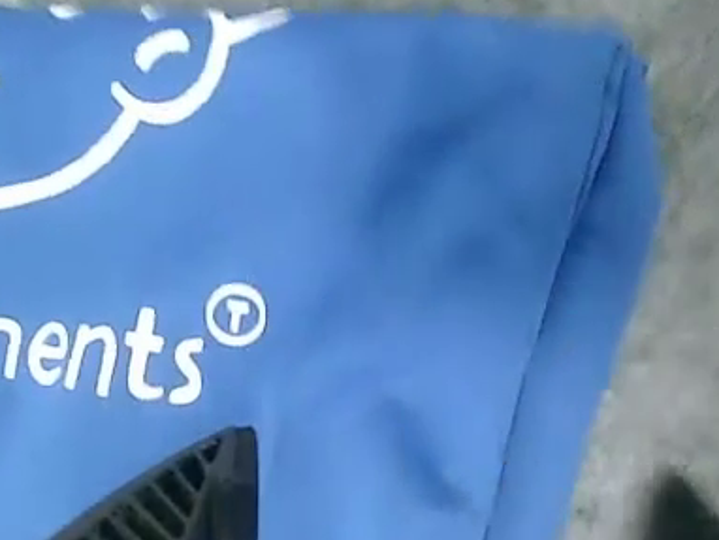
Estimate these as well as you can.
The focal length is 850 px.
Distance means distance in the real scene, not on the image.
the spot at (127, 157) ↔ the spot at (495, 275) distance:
0.085 m.
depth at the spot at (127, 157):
0.187 m.
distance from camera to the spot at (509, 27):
0.181 m.
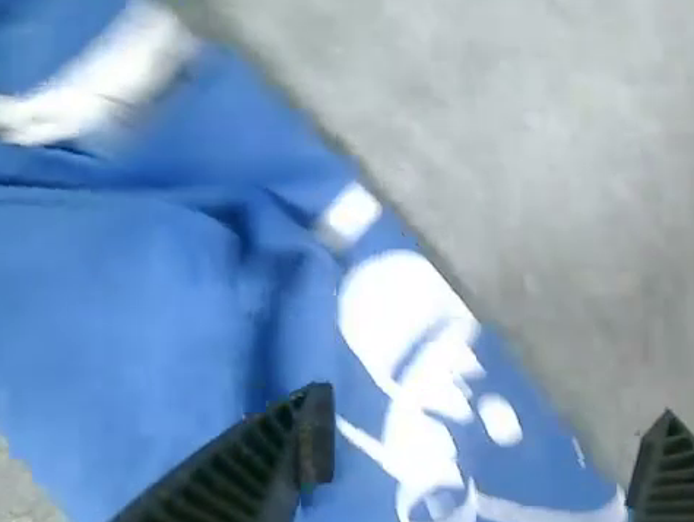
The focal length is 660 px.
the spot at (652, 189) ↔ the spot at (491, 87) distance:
0.058 m.
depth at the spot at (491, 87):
0.186 m.
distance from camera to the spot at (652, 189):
0.194 m.
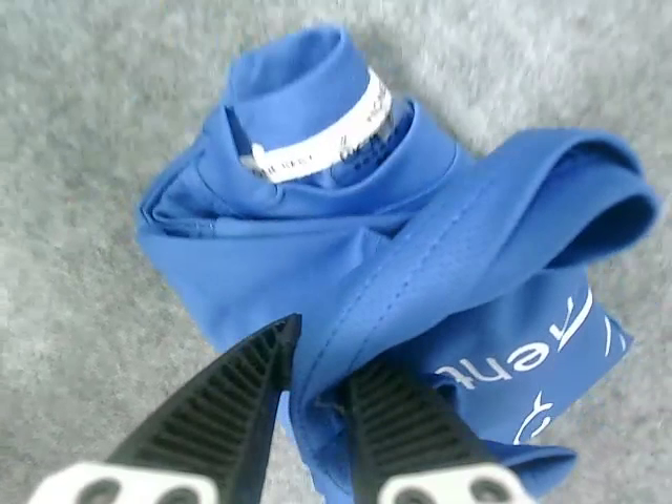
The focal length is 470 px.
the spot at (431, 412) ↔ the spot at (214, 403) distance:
0.043 m.
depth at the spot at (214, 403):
0.094 m.
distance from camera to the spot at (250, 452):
0.088 m.
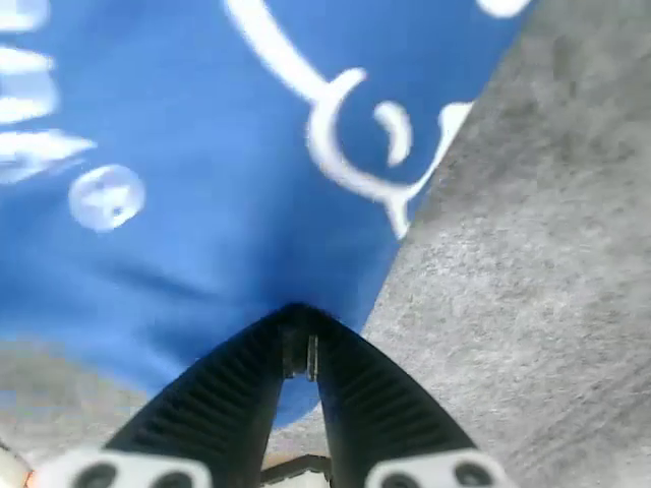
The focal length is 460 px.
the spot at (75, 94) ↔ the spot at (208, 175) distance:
0.033 m.
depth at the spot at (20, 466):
0.239 m.
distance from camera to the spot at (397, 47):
0.096 m.
